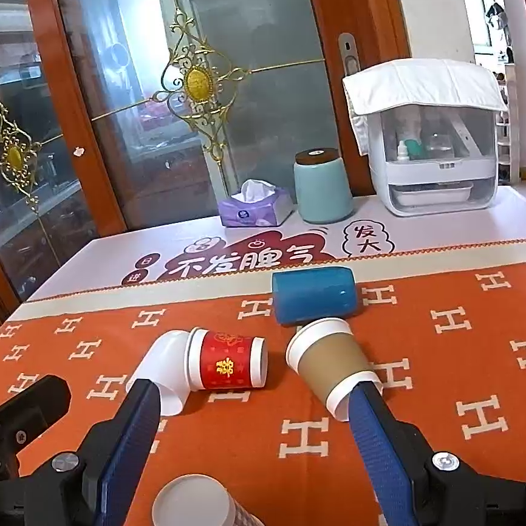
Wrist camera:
> Which direction, left or right from the camera's perspective, does the blue plastic tumbler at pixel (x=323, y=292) travel if someone pushes it directly toward the red cup?
left
> In image coordinates where x increases rightward, what sign, positive or negative, does the horizontal displacement from the blue plastic tumbler to the red cup have?
negative
